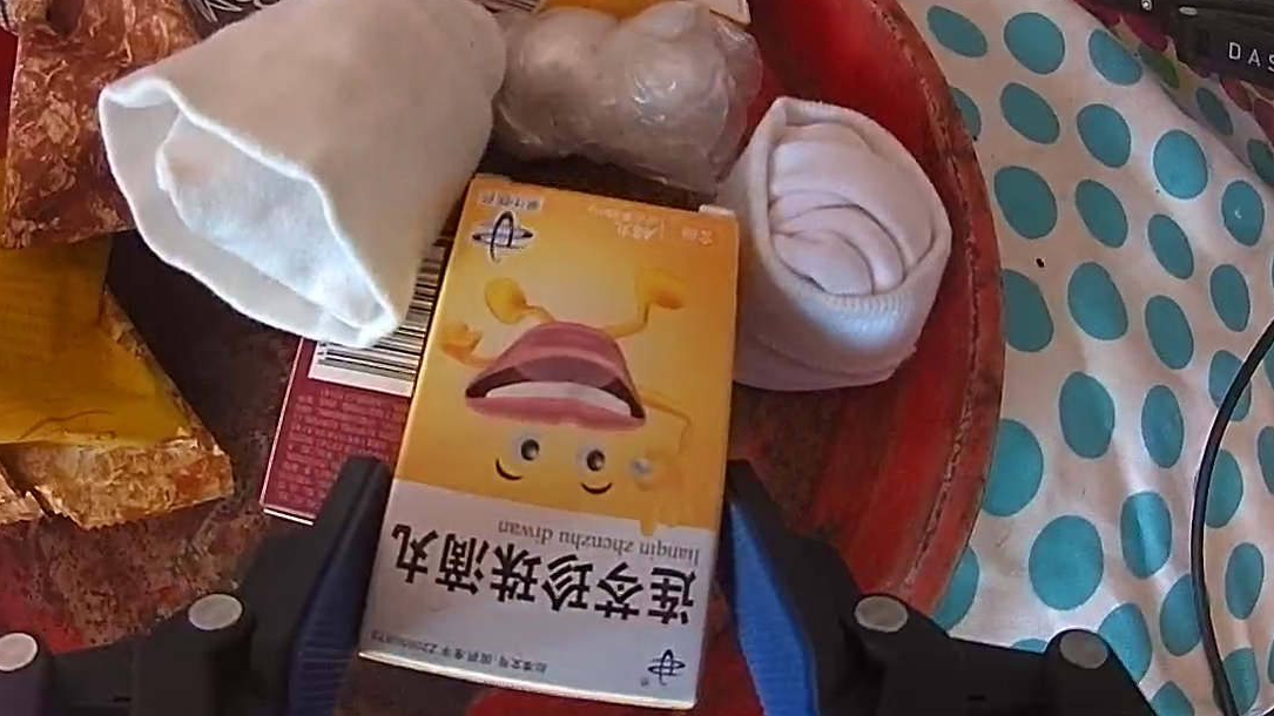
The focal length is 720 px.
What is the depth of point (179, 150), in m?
0.106
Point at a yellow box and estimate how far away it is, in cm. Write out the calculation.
Location: (560, 432)
Edges: (409, 418), (726, 465)
Size in the image = √((726 − 409)² + (465 − 418)²) = 320 px
Real size ≈ 4.9 cm
Distance from the camera = focal length × real size ÷ size in the image = 720 × 4.9 ÷ 320 = 11.0 cm
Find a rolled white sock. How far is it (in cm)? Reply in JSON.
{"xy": [842, 244], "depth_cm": 12.2}
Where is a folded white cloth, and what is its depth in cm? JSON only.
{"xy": [290, 162], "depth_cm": 10.3}
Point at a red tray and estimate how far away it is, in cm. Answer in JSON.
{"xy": [936, 409], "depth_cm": 12.8}
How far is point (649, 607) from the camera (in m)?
0.096
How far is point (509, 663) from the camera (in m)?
0.092
